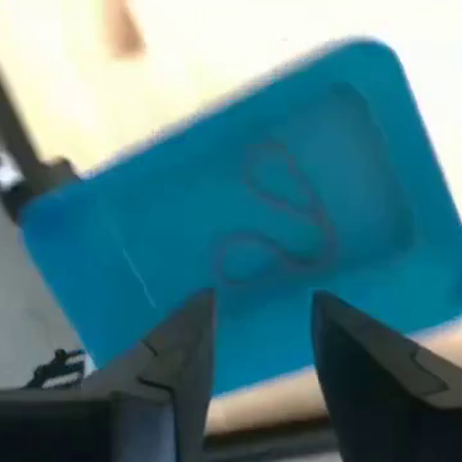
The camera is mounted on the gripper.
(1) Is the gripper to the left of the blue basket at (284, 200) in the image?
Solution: yes
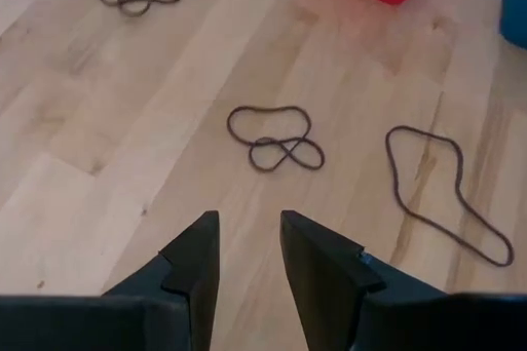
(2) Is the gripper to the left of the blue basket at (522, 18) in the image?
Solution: yes
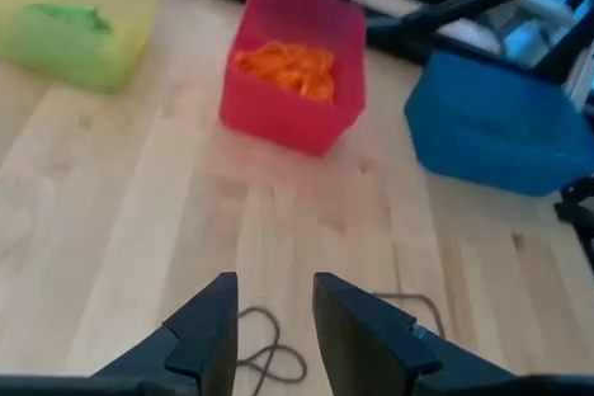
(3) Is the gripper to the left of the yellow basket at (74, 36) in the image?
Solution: no
